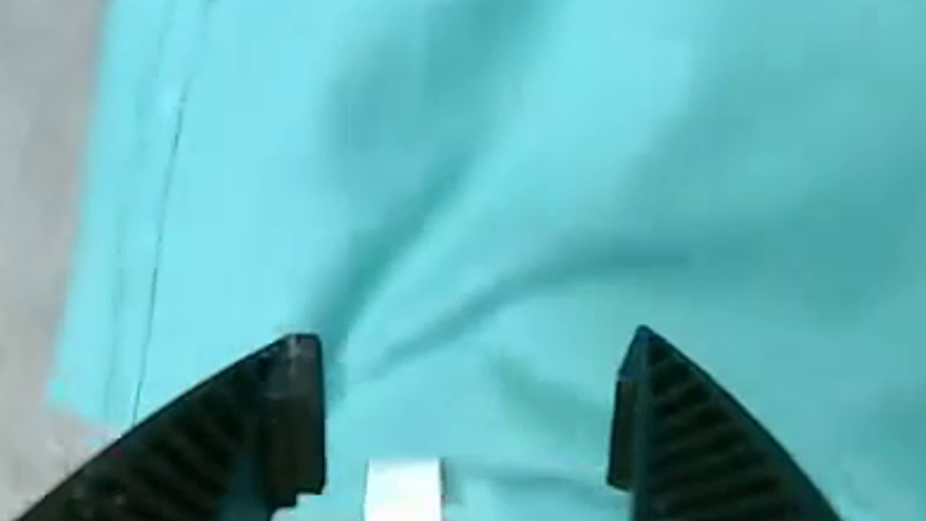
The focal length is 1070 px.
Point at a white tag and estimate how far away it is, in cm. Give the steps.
Position in the image: (403, 489)
Edge pixels: (365, 500), (441, 500)
Apparent size = 441 - 365 = 76 px
True size ≈ 1.4 cm
Depth = focal length × true size / apparent size = 1070 × 1.4 / 76 = 19.7 cm
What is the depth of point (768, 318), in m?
0.19
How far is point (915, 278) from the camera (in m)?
0.19
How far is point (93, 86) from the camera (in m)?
0.19
